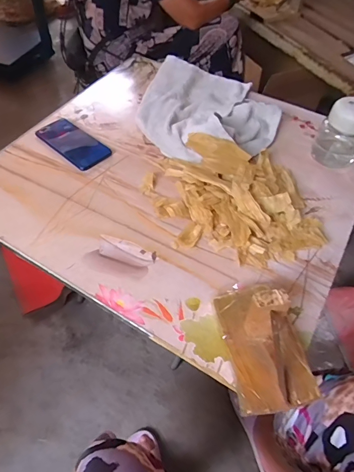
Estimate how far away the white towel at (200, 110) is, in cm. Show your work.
Endpoints: (143, 96), (272, 143)
Physical size ≈ 27.8 cm
Apparent size = √((272 - 143)² + (143 - 96)²) = 137 px
Focal length ≈ 360 px
Depth = focal length × physical size / apparent size = 360 × 27.8 / 137 = 73.1 cm
